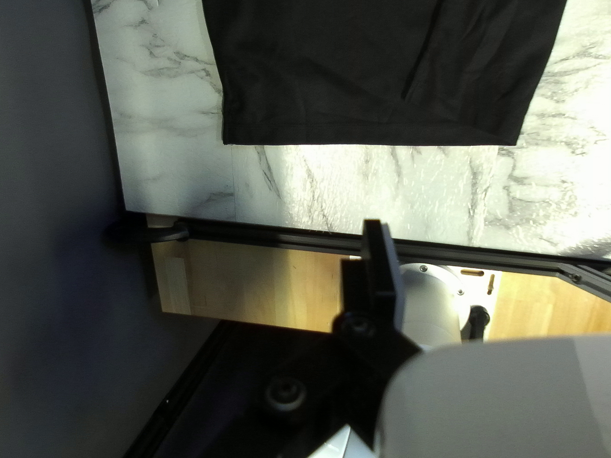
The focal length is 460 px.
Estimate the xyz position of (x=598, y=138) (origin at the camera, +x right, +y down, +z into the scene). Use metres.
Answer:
(0.304, -0.094, 0.465)

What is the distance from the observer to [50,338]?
21.41 inches

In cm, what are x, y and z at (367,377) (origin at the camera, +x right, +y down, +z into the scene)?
(1.3, 3.1, 9.4)

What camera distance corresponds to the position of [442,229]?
54.5 centimetres

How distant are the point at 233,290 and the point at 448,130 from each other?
366 mm

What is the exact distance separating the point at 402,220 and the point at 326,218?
0.095 metres

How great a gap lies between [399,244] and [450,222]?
6.8 cm

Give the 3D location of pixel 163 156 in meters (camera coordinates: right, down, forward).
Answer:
(-0.180, -0.092, 0.593)

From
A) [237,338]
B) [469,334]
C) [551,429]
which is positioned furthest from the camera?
[237,338]

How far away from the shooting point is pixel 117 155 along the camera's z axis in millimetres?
608

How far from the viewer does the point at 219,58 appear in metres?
0.517

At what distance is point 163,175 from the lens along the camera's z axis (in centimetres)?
60.4

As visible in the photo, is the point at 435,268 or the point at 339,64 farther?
the point at 435,268

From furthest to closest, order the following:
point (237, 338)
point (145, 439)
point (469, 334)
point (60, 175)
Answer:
point (237, 338) → point (145, 439) → point (469, 334) → point (60, 175)

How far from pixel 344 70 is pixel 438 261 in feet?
0.830

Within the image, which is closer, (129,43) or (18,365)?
(18,365)

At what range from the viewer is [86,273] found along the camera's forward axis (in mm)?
593

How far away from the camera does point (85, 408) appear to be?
61.5cm

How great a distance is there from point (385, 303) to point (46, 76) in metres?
0.523

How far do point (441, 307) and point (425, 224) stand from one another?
0.108 meters

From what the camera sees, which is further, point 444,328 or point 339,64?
point 339,64

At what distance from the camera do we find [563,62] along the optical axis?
0.446 m

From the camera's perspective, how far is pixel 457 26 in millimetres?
452
